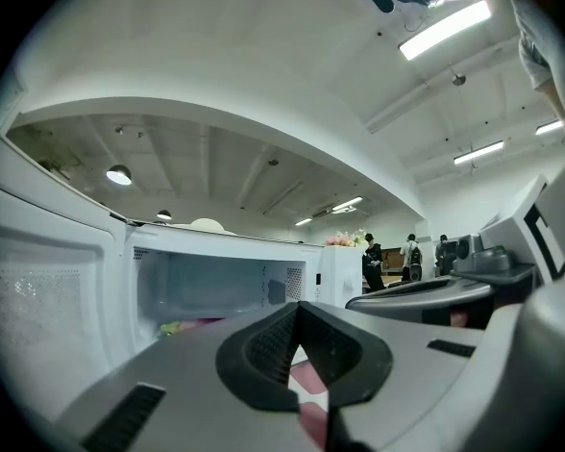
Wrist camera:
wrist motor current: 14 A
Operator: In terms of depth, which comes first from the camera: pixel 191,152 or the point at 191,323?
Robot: The point at 191,323
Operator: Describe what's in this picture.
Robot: A wide-angle wrist view with dark gripper fingers in front of an open white microwave, with a big white-walled room and a few people in the background.
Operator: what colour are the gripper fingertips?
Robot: Black
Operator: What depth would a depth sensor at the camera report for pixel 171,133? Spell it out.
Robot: Seven feet
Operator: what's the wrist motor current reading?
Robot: 14 A
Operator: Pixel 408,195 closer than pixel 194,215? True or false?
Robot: True
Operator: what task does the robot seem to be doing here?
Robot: It looks like it's working at the open microwave, maybe putting something in or taking it out.
